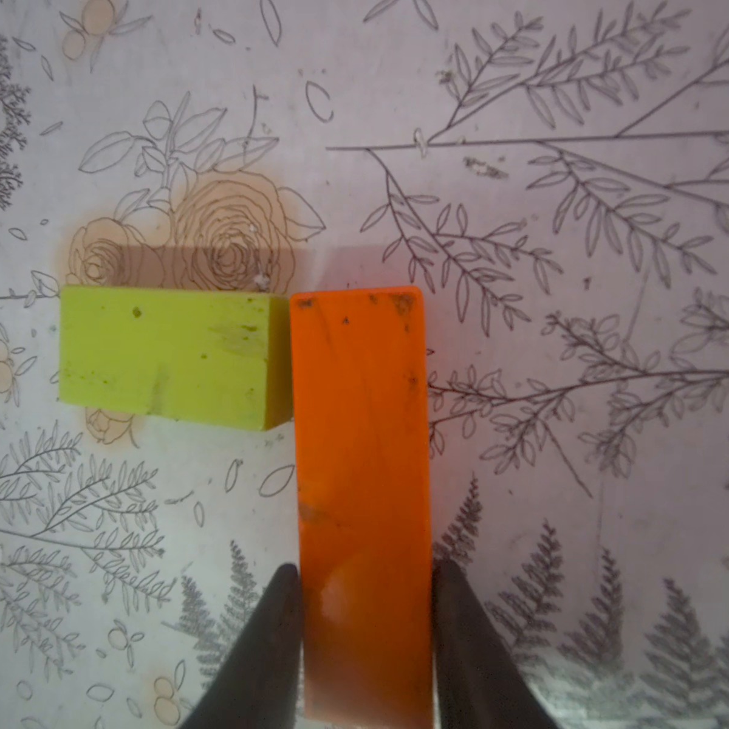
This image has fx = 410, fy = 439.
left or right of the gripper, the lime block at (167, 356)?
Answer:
left
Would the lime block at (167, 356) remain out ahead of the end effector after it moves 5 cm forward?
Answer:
nope
